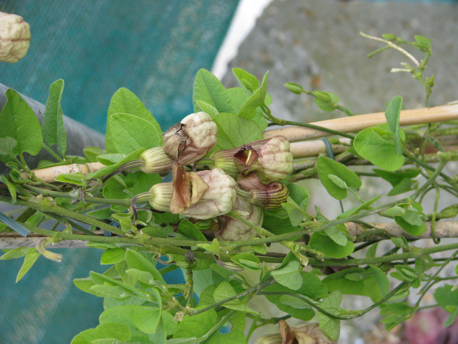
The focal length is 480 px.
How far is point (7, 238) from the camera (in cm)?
35.4
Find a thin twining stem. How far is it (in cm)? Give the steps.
Position in the image: (237, 296)
Opposite edges: (189, 314), (274, 279)
Apparent span = √((274 − 189)² + (314 − 279)²) = 92 px
Real span ≈ 6.9 cm
Depth = focal length × real span / apparent span = 480 × 6.9 / 92 = 36.0 cm
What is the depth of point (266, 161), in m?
0.349
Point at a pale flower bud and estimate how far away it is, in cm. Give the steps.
Position in the image: (266, 158)
Opposite edges: (234, 159), (292, 158)
Apparent span = √((292 − 234)² + (159 − 158)²) = 58 px
Real span ≈ 4.2 cm
Depth = focal length × real span / apparent span = 480 × 4.2 / 58 = 34.8 cm
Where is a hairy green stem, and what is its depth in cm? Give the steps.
Position in the image: (335, 316)
Opposite edges: (260, 294), (399, 290)
Apparent span = √((399 − 260)² + (294 − 290)²) = 139 px
Real span ≈ 11.5 cm
Depth = focal length × real span / apparent span = 480 × 11.5 / 139 = 39.7 cm
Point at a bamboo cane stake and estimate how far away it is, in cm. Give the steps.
Position in the image: (64, 168)
Opposite edges: (22, 176), (104, 165)
Apparent span = √((104 − 22)² + (176 − 165)²) = 83 px
Real span ≈ 6.1 cm
Depth = focal length × real span / apparent span = 480 × 6.1 / 83 = 35.3 cm
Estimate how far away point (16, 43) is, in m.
0.314
